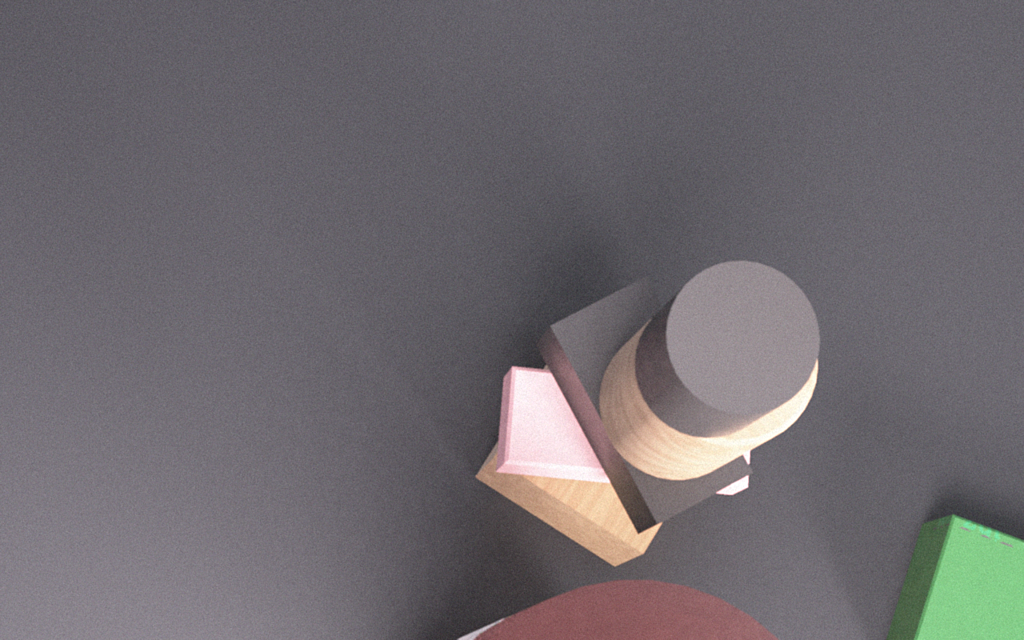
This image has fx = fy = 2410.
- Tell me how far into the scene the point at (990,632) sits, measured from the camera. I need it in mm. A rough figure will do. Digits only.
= 727
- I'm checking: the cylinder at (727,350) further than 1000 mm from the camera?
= no
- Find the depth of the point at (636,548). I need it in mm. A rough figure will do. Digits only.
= 701
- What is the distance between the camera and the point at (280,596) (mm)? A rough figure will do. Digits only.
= 738
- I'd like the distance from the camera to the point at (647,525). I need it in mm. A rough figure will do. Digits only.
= 661
